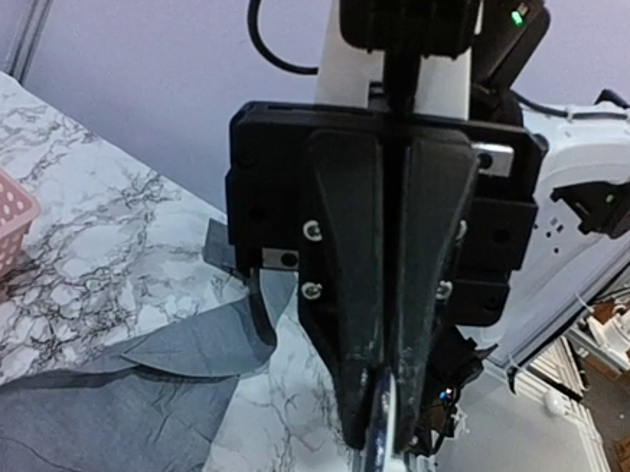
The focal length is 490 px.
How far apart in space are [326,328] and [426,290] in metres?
0.040

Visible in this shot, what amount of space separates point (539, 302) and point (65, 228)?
2.375 feet

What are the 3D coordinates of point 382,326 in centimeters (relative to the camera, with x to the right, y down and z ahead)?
(1.4, 1.8, 9.7)

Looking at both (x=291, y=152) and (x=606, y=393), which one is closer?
(x=291, y=152)

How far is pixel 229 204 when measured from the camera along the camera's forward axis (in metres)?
0.159

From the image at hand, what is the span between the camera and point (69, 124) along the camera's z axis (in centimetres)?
64.8

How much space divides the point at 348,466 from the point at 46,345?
318mm

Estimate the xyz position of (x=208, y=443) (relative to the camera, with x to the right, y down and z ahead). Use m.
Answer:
(-0.096, 0.180, 0.398)

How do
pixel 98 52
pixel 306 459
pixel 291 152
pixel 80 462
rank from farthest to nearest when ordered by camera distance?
pixel 98 52, pixel 306 459, pixel 80 462, pixel 291 152

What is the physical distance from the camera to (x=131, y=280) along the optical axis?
19.84 inches

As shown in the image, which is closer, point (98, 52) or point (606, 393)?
point (98, 52)

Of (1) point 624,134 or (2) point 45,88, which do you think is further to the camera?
(2) point 45,88

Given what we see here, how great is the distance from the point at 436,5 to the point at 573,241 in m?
0.415

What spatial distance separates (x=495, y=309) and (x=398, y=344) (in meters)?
0.085

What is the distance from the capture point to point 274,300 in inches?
23.73

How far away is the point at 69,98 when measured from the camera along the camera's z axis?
0.730 m

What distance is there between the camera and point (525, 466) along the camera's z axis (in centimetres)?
64.6

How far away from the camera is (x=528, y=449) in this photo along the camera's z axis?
68.7cm

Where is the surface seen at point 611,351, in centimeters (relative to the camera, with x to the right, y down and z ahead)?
(86.4, 33.2, 122.4)

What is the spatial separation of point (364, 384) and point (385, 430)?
0.011m

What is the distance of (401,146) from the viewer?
134 mm

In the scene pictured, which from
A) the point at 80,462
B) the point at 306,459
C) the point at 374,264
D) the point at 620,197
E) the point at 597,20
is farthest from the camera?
the point at 597,20

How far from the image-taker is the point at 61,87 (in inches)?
28.47
